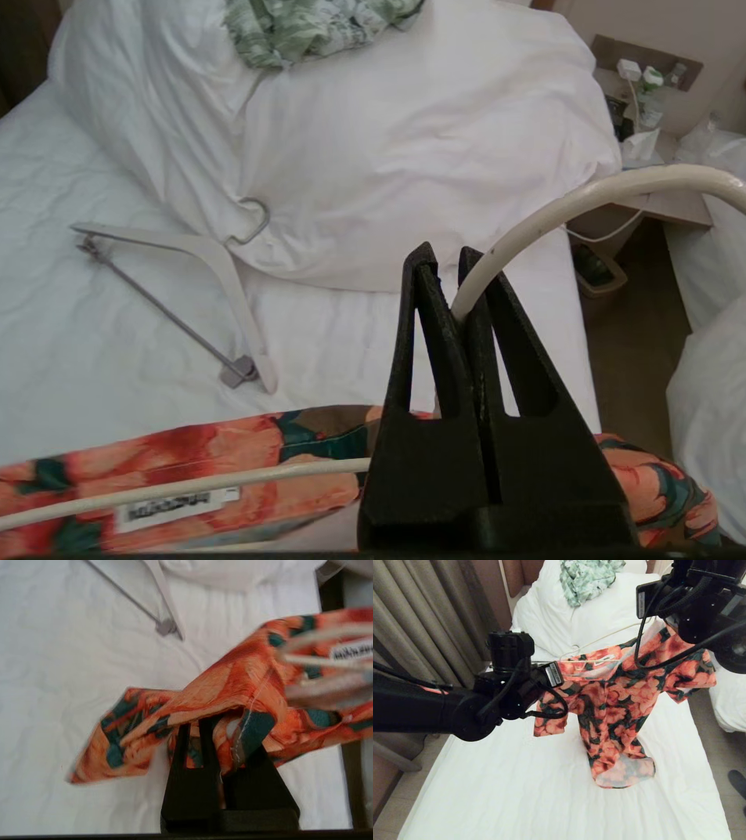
1. What is the depth value of the big white pillow seen at (414, 155)?
31.2 inches
2. Of the two, the spot at pixel (604, 161) and the spot at pixel (55, 328), which is closest to the camera?
The spot at pixel (55, 328)
3. Give me the range from the camera to the spot at pixel (197, 109).
32.7 inches
4. Estimate depth: the spot at pixel (213, 276).
34.7 inches
5. For this image, is the camera closer to the spot at pixel (604, 110) or not, when compared with the spot at pixel (262, 166)? (Y/N)
N
6. how far the big white pillow seen at (414, 155) from the spot at pixel (604, 110)
19.5 inches
7. Work out how far the spot at pixel (400, 82) is from the camera's viewpoint.
31.0 inches
